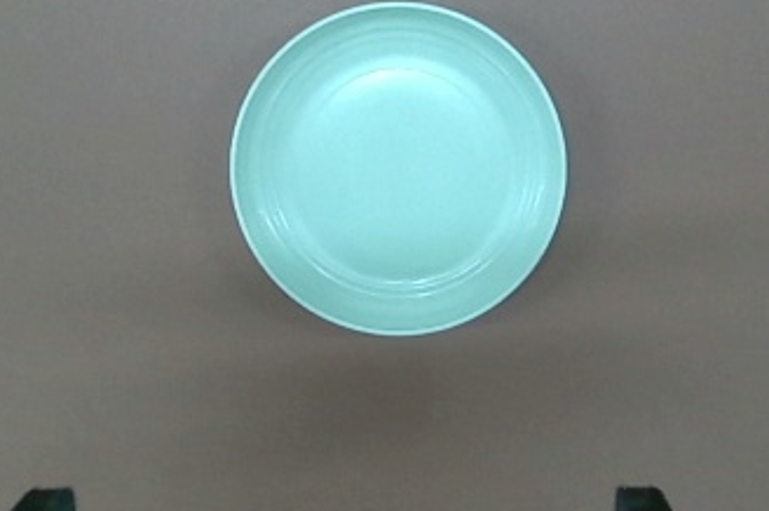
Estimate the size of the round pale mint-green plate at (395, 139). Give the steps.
Actual size ~ 19.7 cm
Opposite edges: (230, 168), (566, 168)
Size in the image = 566 - 230 = 336 px
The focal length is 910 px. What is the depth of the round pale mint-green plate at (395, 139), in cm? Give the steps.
Distance = focal length * actual size / size in the image = 910 * 19.7 / 336 = 53.4 cm
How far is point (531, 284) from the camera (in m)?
0.565
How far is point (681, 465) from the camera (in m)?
0.578
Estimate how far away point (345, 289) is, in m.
0.553
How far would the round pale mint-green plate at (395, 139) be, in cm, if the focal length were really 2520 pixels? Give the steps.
Distance = focal length * actual size / size in the image = 2520 * 19.7 / 336 = 147.8 cm
